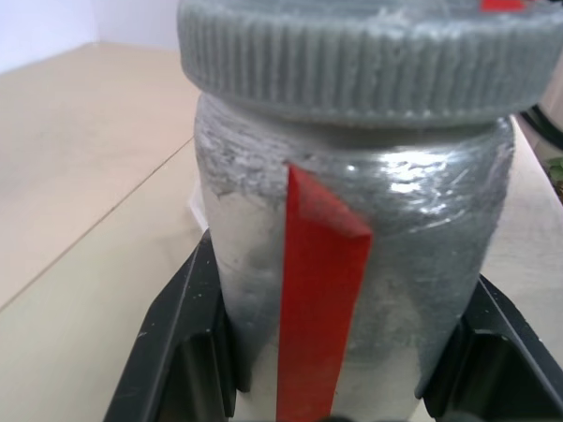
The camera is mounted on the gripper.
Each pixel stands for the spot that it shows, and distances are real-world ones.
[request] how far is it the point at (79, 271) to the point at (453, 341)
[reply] 0.224 m
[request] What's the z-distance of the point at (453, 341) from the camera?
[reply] 0.063 m
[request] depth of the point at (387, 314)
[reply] 0.054 m
